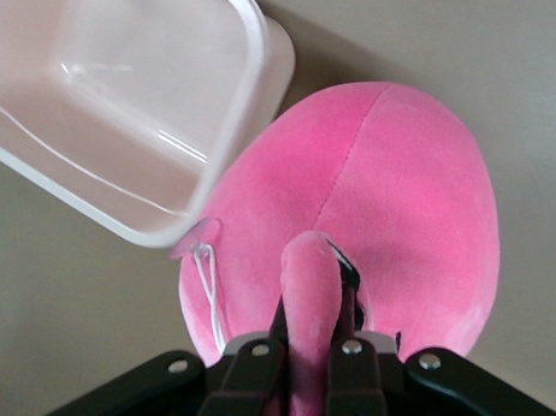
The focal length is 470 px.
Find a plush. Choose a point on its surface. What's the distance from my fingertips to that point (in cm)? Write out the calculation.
Where the fingertips would meet: at (317, 310), depth ~ 16.4 cm
Plush: at (371, 170), depth ~ 19.5 cm
Ahead = object depth - fingertip depth = 19.5 - 16.4 = 3.1 cm
Right of the fingertips ~ 2.0 cm
Down from the fingertips ~ -4.8 cm
Distance = sqrt(ahead**2 + right**2 + down**2) = sqrt(3.1**2 + 2.0**2 + (-4.8)**2) = 6.1 cm
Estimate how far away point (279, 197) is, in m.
0.191
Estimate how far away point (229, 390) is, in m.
0.095
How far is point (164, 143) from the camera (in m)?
0.531
